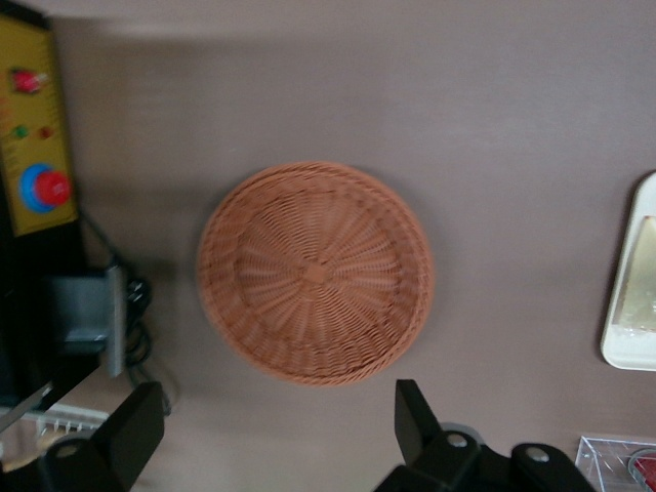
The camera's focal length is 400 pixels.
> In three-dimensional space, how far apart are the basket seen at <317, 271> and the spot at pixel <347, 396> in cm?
20.7 cm
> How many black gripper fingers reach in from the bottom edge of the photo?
There are two black gripper fingers.
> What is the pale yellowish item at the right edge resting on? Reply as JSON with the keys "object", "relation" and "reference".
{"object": "pale yellowish item", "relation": "on", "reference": "white tray"}
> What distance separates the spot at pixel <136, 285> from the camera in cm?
55.3 cm
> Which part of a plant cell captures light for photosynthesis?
The chloroplast
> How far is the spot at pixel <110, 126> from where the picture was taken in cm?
52.4 cm
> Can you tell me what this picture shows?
A round woven reddish-brown basket lies on a plain grey surface, with a yellow control panel to the left, a white tray to the right and black gripper parts along the bottom.
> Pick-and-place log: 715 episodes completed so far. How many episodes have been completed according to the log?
The log says 715 episodes have been completed.
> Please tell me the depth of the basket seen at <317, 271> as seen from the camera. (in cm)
53.1 cm
